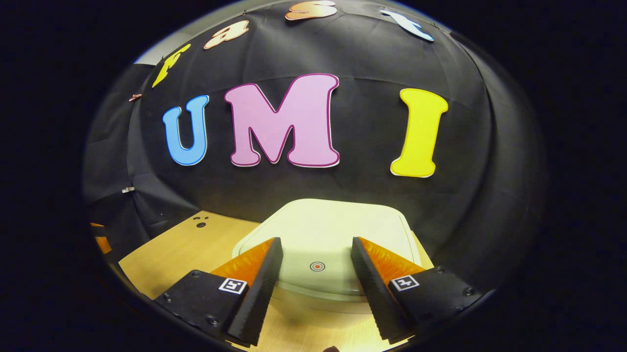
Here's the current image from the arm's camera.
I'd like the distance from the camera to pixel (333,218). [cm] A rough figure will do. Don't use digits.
twenty-two centimetres

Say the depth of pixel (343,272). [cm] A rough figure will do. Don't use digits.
twelve centimetres

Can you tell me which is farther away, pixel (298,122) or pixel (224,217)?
pixel (224,217)

